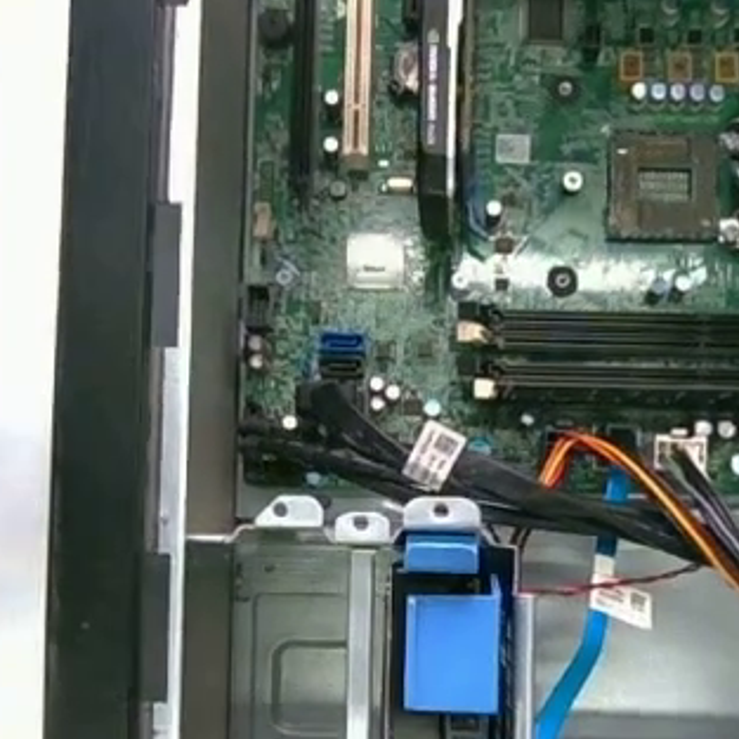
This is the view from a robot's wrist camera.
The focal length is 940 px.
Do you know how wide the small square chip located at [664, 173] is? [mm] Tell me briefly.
Close to 41 millimetres.
